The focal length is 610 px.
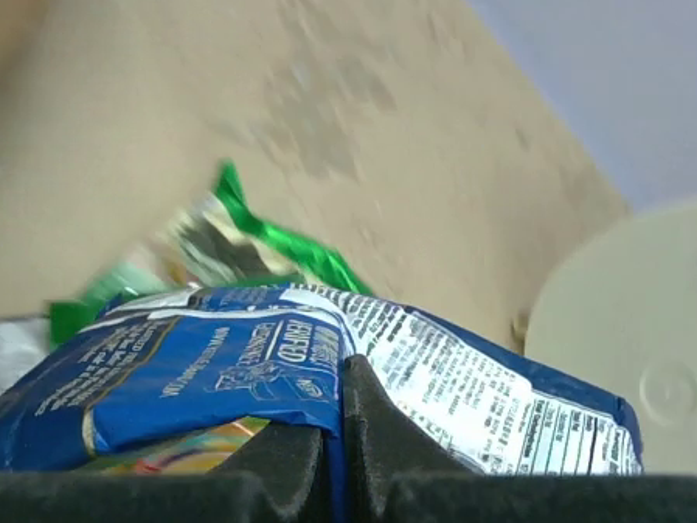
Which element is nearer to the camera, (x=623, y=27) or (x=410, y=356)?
(x=410, y=356)

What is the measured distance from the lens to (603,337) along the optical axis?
40.7 centimetres

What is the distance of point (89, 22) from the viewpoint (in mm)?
408

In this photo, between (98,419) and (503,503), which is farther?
(98,419)

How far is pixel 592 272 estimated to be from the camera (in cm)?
41.7

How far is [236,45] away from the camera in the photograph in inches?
18.29

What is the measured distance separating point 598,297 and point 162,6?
1.202 feet

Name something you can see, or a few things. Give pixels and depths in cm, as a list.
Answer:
- larger blue-and-white printed packet (228, 371): 12.1 cm

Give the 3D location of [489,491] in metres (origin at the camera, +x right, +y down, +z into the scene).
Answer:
(0.008, 0.013, 0.033)

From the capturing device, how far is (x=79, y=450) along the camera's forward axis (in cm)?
10.9

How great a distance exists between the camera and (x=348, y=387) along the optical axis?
0.12 m

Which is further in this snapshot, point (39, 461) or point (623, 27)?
point (623, 27)

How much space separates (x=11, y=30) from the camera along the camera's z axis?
0.37 m

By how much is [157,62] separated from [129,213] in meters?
0.12

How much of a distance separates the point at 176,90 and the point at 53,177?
0.355 ft

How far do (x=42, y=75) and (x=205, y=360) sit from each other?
1.070 feet

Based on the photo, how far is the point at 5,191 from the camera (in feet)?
1.13

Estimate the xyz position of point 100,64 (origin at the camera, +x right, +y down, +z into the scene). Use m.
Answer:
(-0.161, -0.127, 0.401)
